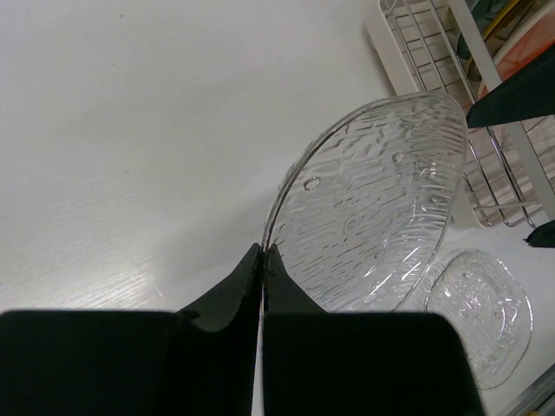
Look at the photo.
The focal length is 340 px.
deeper object, the surface at [365, 227] vs the surface at [497, 402]:
surface at [497, 402]
the surface at [66, 263]/the surface at [332, 295] farther from lens:
surface at [66, 263]
depth to the surface at [151, 94] (millimeters):
337
the surface at [439, 181]/the surface at [374, 154] closer to camera:
surface at [374, 154]
